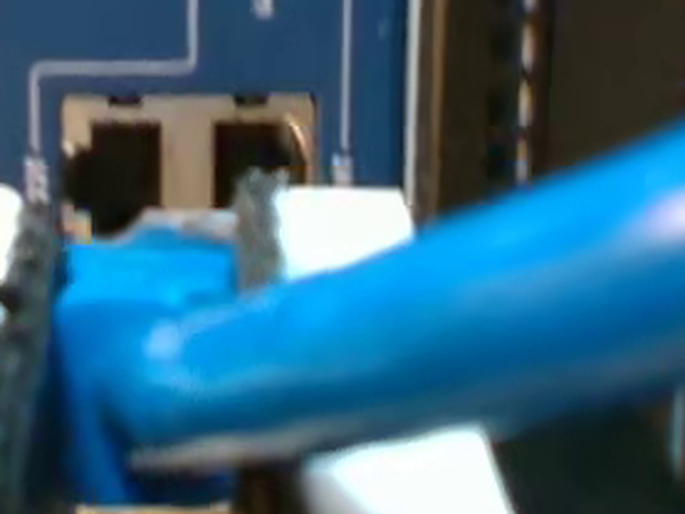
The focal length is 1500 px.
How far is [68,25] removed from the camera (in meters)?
0.146

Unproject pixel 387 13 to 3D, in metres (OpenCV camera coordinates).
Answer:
(0.004, -0.024, 0.151)

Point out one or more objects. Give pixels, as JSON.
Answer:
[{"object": "blue cable", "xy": [570, 270]}]

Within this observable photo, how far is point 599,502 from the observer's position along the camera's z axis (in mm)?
75

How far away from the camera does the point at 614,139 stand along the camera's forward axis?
0.482 ft

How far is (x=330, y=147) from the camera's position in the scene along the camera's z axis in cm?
15.3

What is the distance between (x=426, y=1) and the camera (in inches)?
5.72

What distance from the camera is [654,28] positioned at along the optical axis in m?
0.145

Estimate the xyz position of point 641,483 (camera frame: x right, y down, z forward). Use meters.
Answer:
(0.015, 0.011, 0.077)

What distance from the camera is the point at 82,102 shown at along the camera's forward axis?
0.486 ft

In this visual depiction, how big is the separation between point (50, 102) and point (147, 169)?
1.2 cm

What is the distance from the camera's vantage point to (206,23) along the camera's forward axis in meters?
0.148

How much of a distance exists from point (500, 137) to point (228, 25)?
2.9 centimetres
